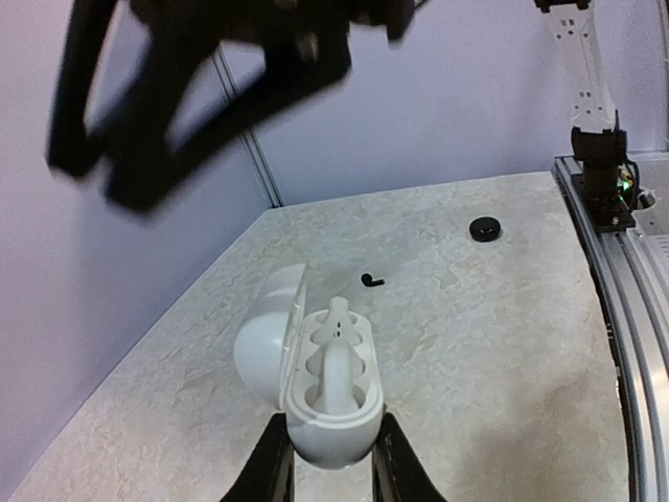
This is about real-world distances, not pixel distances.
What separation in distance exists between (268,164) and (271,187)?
0.214ft

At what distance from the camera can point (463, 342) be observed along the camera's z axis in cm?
35.6

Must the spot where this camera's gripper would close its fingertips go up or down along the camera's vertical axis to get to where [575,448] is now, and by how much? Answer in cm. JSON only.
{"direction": "down", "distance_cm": 11.1}

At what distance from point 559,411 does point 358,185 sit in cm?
71.3

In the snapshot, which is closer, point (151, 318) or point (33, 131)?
point (33, 131)

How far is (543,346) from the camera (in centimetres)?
30.8

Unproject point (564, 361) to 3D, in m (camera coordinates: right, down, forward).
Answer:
(0.226, 0.112, 0.282)

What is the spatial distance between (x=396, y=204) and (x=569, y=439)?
0.550 metres

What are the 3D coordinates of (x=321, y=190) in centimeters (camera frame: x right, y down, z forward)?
(-2.8, -14.5, 93.2)

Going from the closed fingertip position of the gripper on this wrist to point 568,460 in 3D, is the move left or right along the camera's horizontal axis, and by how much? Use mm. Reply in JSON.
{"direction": "right", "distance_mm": 187}

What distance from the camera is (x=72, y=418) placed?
42.4 cm

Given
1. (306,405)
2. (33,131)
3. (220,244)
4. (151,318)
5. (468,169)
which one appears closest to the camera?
(306,405)

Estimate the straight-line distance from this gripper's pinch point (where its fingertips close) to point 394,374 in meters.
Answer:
0.280

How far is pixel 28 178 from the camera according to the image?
0.423 meters

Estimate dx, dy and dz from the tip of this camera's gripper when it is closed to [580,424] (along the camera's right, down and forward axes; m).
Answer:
(0.209, 0.097, 0.130)

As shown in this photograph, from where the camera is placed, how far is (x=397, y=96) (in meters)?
0.718

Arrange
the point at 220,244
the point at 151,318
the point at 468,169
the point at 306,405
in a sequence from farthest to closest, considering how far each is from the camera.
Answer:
the point at 220,244 > the point at 468,169 > the point at 151,318 > the point at 306,405

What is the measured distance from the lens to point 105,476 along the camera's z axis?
1.037 ft

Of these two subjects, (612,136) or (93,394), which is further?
(93,394)

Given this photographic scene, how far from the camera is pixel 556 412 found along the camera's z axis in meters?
0.244

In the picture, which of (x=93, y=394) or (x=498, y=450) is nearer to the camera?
(x=498, y=450)

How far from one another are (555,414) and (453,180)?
0.611 meters

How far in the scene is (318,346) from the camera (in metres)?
0.094

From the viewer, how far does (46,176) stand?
1.479 feet

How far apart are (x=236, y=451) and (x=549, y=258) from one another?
1.461 ft

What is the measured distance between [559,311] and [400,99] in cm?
55.5

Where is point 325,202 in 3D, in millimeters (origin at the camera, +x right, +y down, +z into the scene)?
(-15, -103, 842)
